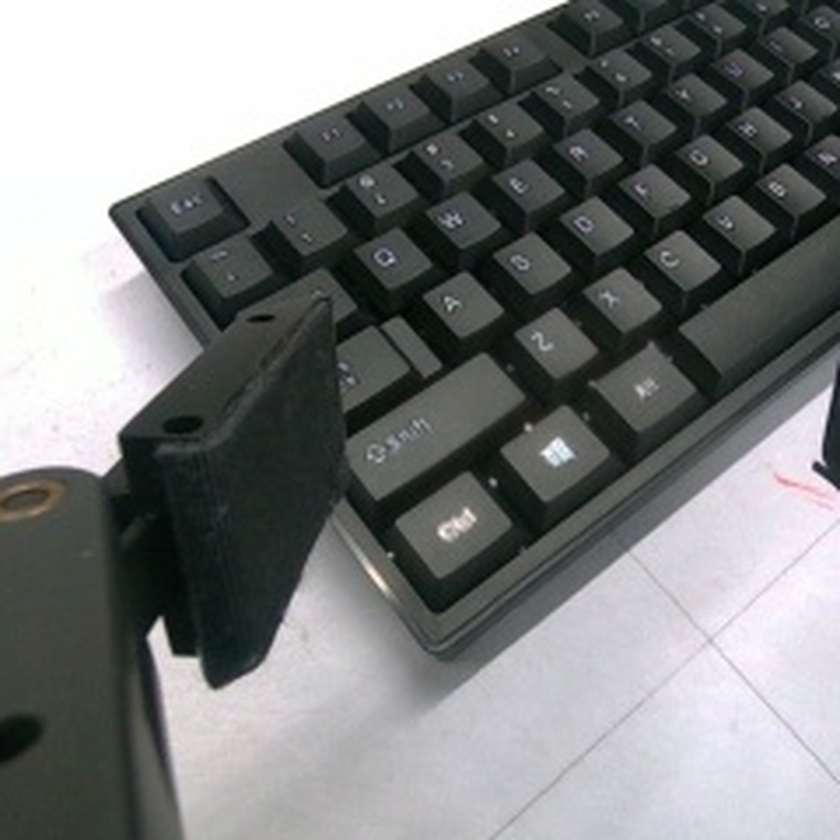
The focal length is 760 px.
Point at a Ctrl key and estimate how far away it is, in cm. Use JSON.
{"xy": [456, 537], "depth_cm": 13.5}
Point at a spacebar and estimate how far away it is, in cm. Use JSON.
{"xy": [806, 285], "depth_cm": 17.2}
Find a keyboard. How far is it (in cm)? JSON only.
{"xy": [593, 218], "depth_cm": 17.5}
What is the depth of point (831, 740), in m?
0.136
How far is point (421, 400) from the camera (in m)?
0.148
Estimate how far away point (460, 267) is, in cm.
16.8
